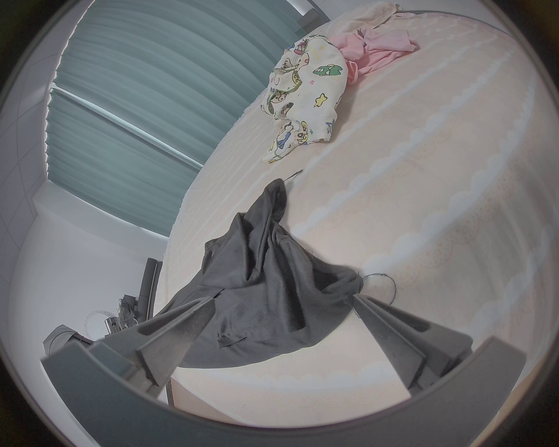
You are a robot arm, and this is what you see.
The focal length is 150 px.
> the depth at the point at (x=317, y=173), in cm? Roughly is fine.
Approximately 19 cm.
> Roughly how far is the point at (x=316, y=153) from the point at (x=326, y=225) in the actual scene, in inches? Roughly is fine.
Best guess: 5 in.
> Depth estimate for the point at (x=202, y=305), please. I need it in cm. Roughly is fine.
About 8 cm from the camera.
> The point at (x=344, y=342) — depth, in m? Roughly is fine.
I'd estimate 0.10 m.
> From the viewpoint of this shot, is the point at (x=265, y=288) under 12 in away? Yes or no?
Yes
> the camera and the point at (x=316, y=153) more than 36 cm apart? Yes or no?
No
